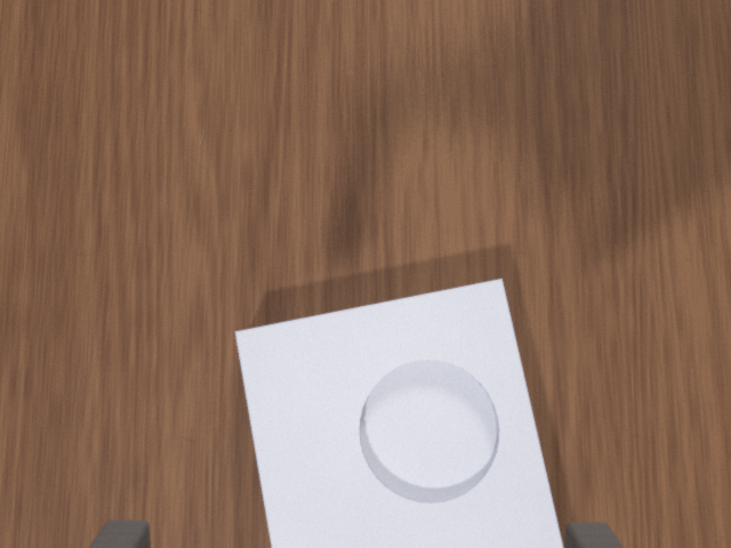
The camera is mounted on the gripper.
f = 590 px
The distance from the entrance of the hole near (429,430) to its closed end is 5 mm.
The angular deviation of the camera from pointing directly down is 7 degrees.
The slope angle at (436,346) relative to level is 0 degrees.
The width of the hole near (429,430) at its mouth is 46 mm.
